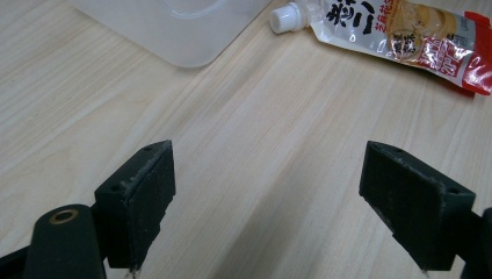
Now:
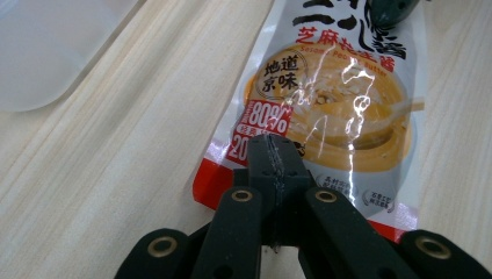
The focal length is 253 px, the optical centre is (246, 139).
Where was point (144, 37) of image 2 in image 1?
[257, 37]
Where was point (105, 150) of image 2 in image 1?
[234, 99]
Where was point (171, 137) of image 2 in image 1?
[277, 97]
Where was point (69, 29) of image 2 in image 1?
[211, 26]
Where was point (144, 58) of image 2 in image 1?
[258, 49]
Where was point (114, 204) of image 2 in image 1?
[241, 131]
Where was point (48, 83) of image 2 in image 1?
[200, 54]
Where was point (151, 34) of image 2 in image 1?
[262, 35]
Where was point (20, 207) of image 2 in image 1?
[179, 126]
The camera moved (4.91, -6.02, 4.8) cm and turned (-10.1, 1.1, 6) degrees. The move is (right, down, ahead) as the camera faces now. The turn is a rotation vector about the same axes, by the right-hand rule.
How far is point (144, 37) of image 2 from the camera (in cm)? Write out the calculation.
In image 1: (257, 37)
Lens distortion: small
Corrected for the turn = (257, 37) rotated by (10.1, -1.1, -6) degrees = (239, -20)
Shift in x = 239 - 144 = 95 px
Pixels from centre = 239 - 246 = -7 px
Depth = (focal length * move right - pixels from centre * move ahead) / shift = (253 * 4.91 - (-7) * 4.8) / 95 = (1242.23 - (-33.6)) / 95 = 1275.83 / 95 = 13.4 cm
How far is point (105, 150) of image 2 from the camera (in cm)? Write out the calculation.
In image 1: (234, 99)
Lens distortion: small
Corrected for the turn = (234, 99) rotated by (10.1, -1.1, -6) degrees = (222, 53)
Shift in x = 222 - 105 = 117 px
Pixels from centre = 222 - 246 = -24 px
Depth = (focal length * move right - pixels from centre * move ahead) / shift = (253 * 4.91 - (-24) * 4.8) / 117 = (1242.23 - (-115.2)) / 117 = 1357.43 / 117 = 11.6 cm
